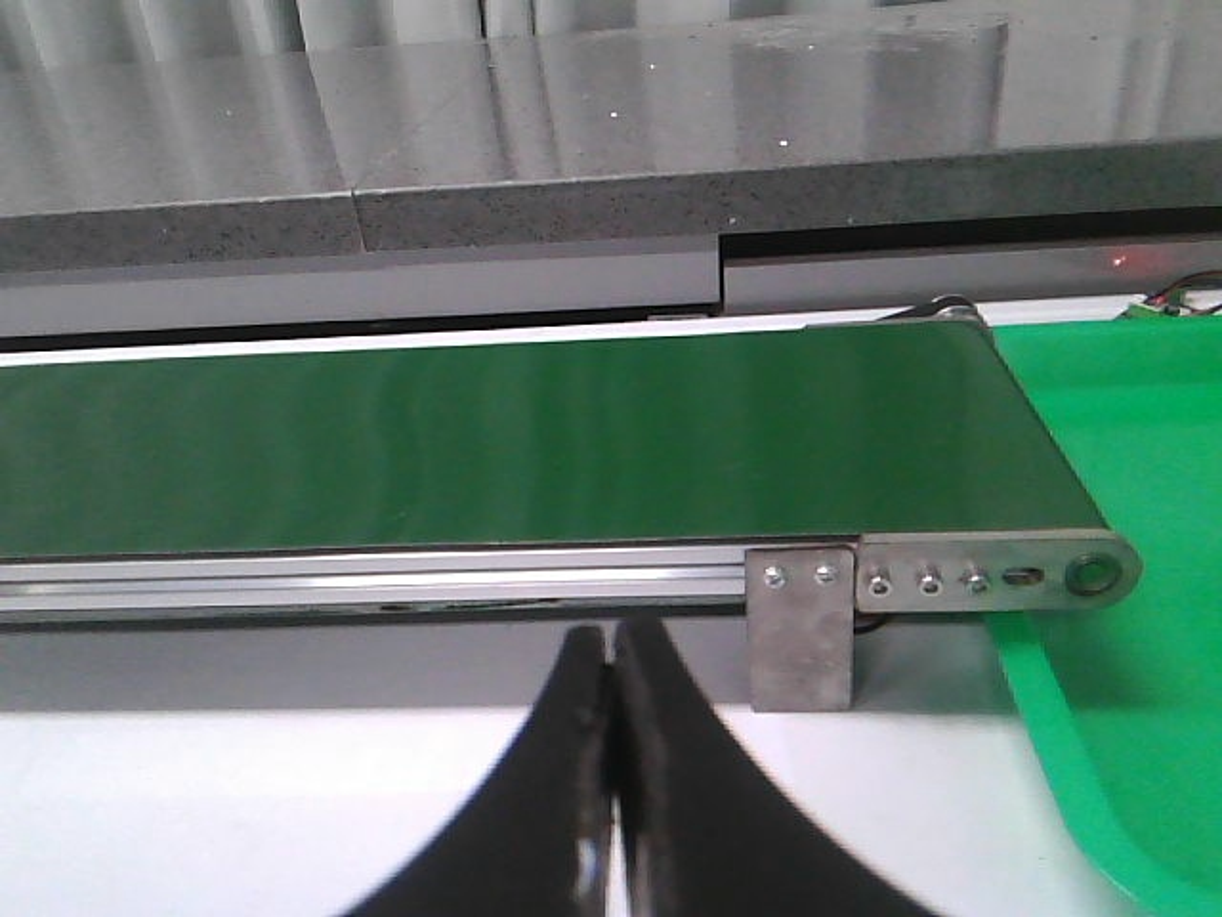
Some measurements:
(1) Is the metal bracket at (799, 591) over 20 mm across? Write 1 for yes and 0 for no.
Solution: 1
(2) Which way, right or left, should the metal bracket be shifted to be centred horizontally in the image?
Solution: Left.
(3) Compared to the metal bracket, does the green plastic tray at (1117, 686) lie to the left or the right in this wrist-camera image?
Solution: Right.
